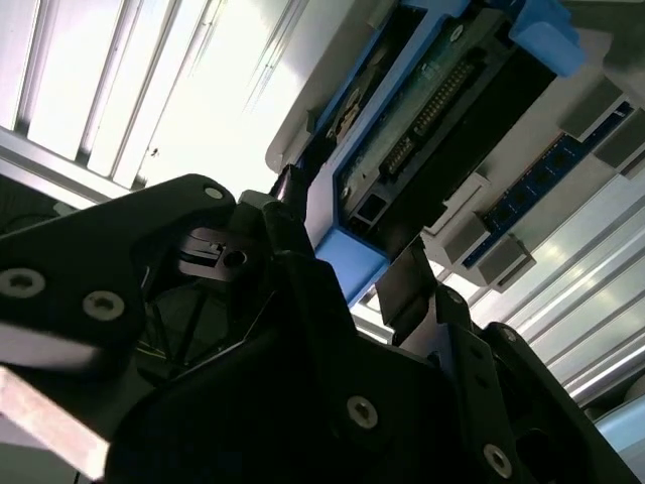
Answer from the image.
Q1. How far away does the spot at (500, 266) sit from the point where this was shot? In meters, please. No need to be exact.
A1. Approximately 0.29 meters.

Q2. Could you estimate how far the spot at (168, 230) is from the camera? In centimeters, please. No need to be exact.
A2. It's about 9 centimeters away.

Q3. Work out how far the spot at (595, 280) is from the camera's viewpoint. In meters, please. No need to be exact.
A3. 0.33 meters.

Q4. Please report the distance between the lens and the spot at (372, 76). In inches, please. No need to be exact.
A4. The spot at (372, 76) sits about 7 inches away.

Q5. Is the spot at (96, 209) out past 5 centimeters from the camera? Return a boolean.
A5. true

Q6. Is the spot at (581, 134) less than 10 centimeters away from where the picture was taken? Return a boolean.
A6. false

